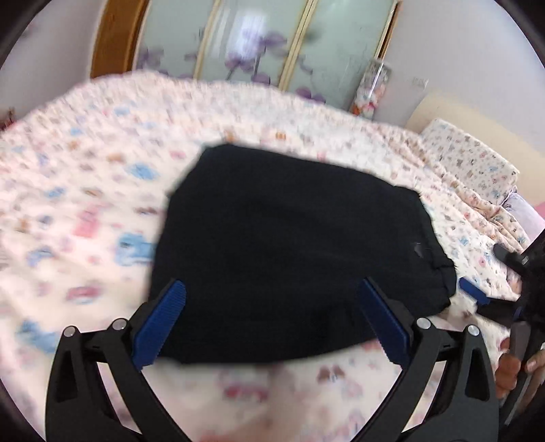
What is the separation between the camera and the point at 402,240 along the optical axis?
0.202 meters

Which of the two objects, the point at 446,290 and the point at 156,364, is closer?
the point at 156,364

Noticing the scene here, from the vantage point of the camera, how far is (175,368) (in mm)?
87

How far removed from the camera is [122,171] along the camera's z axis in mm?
195

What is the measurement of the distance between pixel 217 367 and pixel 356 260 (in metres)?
0.133

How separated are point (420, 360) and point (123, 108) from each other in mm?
575

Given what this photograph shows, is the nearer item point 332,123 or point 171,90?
point 171,90

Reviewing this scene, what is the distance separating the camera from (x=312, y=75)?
1654mm

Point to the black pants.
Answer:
(293,245)

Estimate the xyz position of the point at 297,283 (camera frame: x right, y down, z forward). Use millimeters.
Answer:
(17, 41, 135)

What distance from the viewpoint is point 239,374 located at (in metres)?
0.096

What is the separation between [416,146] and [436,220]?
0.746 meters

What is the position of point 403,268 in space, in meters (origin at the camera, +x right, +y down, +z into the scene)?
(0.130, 0.045, 0.175)

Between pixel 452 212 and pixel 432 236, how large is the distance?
36.6 cm

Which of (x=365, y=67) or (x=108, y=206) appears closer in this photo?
(x=108, y=206)

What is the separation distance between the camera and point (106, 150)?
21.5 centimetres

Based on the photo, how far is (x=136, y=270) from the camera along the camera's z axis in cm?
11.9

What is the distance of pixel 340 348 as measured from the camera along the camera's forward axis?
4.63 inches

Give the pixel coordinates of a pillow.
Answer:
(473, 163)
